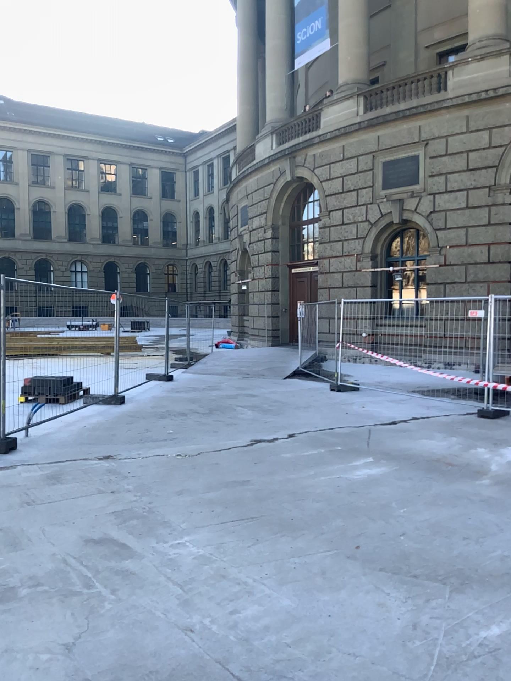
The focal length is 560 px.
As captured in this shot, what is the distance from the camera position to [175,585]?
317cm

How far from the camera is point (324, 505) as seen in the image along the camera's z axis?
14.9ft

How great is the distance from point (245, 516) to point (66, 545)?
1.31 m

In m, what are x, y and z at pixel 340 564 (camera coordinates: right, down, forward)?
(0.54, 1.44, 3.48)

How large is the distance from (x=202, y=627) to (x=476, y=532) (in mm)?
2226

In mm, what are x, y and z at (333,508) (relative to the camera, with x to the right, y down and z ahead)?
(630, 1409, 4492)

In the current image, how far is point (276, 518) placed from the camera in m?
4.24

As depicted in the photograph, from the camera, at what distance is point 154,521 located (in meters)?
4.14

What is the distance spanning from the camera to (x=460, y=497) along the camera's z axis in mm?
4719

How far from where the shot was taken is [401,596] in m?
3.11

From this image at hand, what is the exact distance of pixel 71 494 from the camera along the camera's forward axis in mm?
4664

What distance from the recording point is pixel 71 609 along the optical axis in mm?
2900

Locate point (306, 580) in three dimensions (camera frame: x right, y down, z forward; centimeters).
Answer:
(30, 145, 327)

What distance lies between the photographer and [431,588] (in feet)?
10.5
